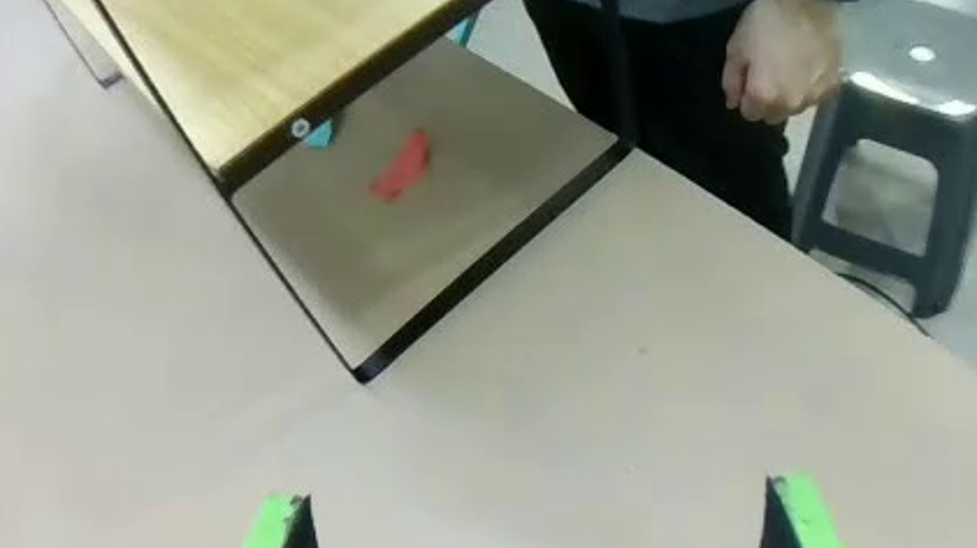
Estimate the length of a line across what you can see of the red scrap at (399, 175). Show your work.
True span ≈ 4.6 cm
Endpoints: (381, 198), (428, 142)
Apparent span = sqrt((428 - 381)^2 + (198 - 142)^2) = 73 px
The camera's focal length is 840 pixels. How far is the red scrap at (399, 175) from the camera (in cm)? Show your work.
Depth = focal length * true span / apparent span = 840 * 4.6 / 73 = 52.9 cm
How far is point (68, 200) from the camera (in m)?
0.560
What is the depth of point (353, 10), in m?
0.336
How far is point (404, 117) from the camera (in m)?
0.534
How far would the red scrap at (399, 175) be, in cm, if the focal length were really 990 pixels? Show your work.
Depth = focal length * true span / apparent span = 990 * 4.6 / 73 = 62.4 cm
